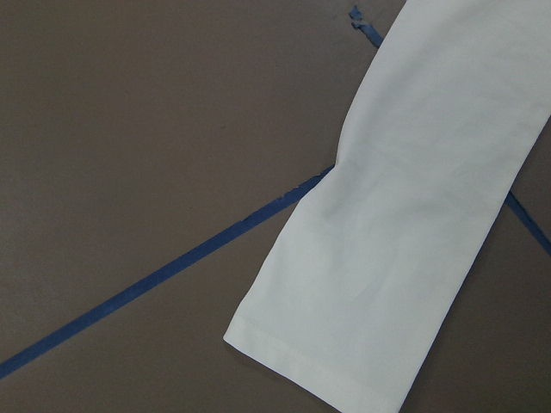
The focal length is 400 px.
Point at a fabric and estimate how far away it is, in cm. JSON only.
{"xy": [343, 310], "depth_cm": 26.7}
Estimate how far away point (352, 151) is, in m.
0.30
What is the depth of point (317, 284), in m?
0.27
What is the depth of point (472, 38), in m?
0.31
